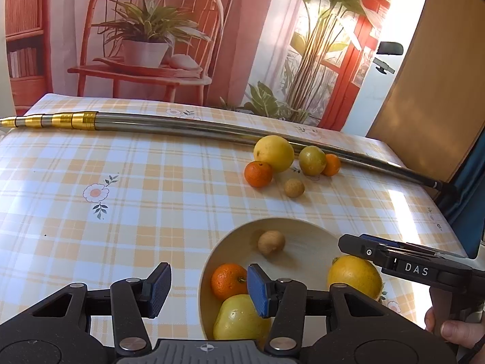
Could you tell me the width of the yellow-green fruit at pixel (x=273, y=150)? 2.3 inches
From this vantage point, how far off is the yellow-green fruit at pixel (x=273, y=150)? 13.2 inches
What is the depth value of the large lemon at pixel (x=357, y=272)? 8.0 inches
